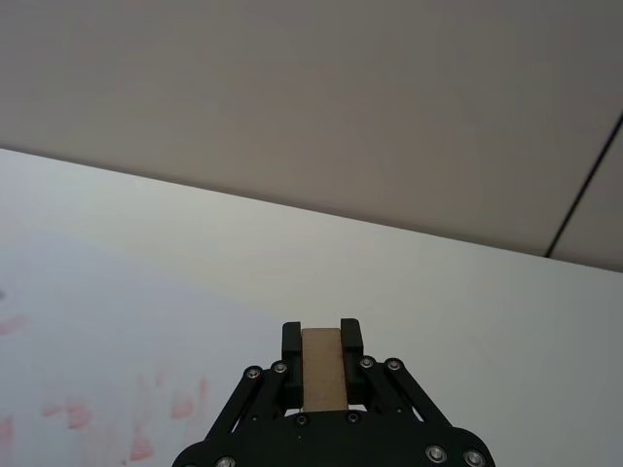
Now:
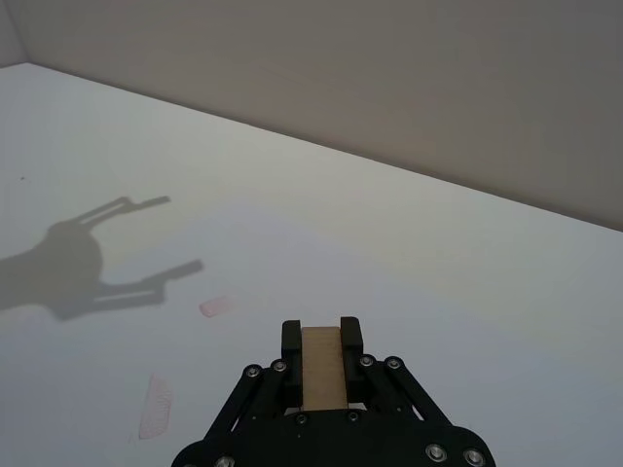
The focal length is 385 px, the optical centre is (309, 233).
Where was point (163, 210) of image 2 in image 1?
out of view
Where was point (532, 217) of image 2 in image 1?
[296, 219]
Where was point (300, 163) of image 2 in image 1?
[113, 196]
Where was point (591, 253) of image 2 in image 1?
[331, 241]
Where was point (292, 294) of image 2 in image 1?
[87, 305]
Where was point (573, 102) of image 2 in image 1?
[302, 133]
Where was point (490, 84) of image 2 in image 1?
[247, 122]
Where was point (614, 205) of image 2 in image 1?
[351, 204]
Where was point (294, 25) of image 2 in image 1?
[91, 79]
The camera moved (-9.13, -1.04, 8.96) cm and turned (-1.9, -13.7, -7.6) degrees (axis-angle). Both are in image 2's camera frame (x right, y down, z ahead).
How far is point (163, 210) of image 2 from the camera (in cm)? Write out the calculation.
Same point in image 1: out of view, so can't triangulate
Depth ~ 30.3 cm
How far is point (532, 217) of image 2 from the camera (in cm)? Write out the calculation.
Same point in image 1: (296, 219)
Lens distortion: small
With the camera's turn undone = (296, 219) rotated by (1.9, 13.7, 7.6) degrees = (392, 210)
Shift in x = 392 - 532 = -140 px
Pixels from centre = 392 - 309 = 83 px
Depth = (focal length * move right - pixels from centre * move ahead) / shift = (385 * (-9.13) - 83 * 8.96) / (-140) = (-3515.05 - 743.68) / (-140) = -4258.73 / (-140) = 30.4 cm
